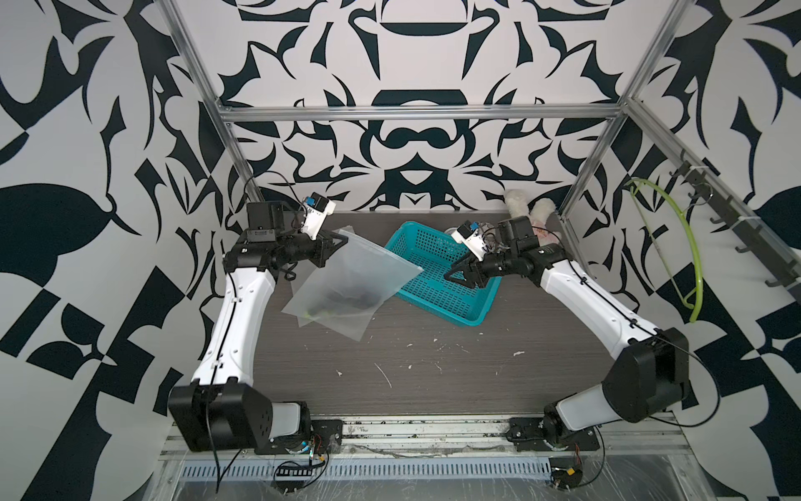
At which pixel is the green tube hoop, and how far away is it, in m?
(641, 181), 0.848 m
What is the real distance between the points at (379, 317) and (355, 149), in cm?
55.3
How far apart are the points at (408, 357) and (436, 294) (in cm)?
21.7
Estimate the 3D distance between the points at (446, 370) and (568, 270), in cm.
45.3
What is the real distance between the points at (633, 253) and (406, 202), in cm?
75.1
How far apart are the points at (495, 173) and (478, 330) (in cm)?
56.6
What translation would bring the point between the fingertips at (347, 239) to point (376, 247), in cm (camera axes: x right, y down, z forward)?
6.5, 1.8, 3.3
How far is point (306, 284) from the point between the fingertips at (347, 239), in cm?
18.2
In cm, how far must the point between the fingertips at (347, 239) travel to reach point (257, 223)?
21.8
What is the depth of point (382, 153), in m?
1.066
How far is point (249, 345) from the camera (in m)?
0.454
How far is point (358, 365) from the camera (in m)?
0.870
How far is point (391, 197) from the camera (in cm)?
121.3
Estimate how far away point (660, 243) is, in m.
0.816
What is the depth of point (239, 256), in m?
0.523
